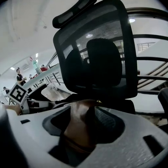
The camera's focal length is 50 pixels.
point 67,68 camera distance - 31.9 cm.
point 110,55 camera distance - 16.6 cm.
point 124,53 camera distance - 13.4 cm.
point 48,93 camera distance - 175.9 cm.
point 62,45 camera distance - 26.5 cm.
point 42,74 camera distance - 52.5 cm.
